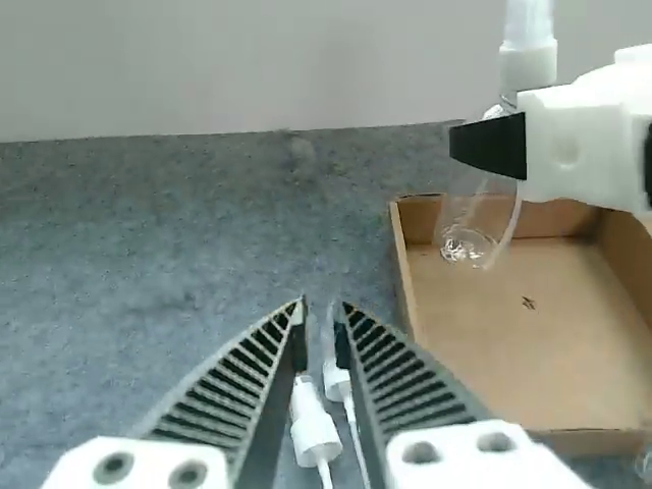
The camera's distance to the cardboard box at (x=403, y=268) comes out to 26 cm.
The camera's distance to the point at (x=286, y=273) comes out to 31 cm.
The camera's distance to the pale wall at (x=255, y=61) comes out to 40 cm.
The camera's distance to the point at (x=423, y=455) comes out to 8 cm.
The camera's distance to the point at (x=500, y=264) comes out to 31 cm.
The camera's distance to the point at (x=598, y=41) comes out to 39 cm.
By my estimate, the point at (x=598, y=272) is 31 cm from the camera.
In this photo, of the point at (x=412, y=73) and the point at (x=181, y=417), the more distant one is the point at (x=412, y=73).
